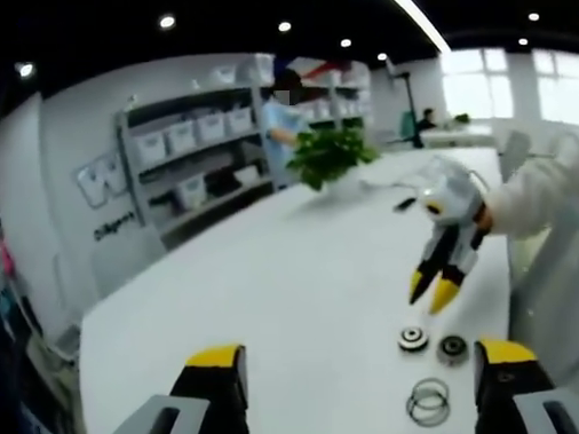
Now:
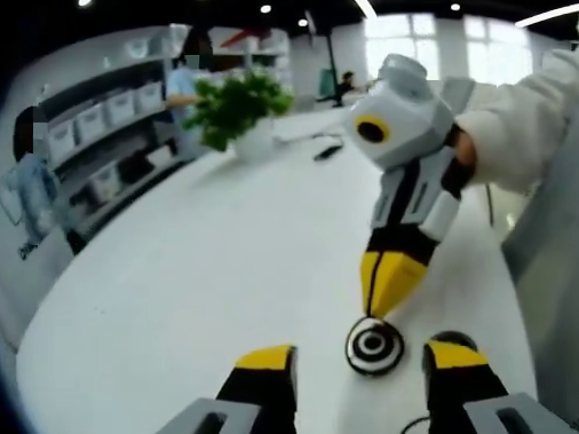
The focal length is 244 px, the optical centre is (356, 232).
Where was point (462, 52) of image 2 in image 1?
[533, 87]
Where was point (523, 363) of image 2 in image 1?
hidden
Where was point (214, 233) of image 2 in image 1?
[316, 258]
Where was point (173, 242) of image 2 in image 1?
[280, 260]
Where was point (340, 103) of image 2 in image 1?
[419, 143]
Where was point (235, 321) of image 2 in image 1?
[333, 316]
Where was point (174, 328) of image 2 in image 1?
[286, 316]
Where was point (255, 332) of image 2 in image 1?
[346, 323]
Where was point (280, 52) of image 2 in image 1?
[362, 85]
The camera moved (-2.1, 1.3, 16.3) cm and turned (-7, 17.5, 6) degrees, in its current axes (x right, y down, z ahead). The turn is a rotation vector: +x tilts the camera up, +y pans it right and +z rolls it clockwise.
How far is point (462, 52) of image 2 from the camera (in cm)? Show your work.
Same point in image 1: (533, 87)
Lens distortion: too large to triangulate
Depth ≈ 353.9 cm
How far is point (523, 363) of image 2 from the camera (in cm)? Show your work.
Same point in image 1: hidden, so can't triangulate
Depth ≈ 13.9 cm
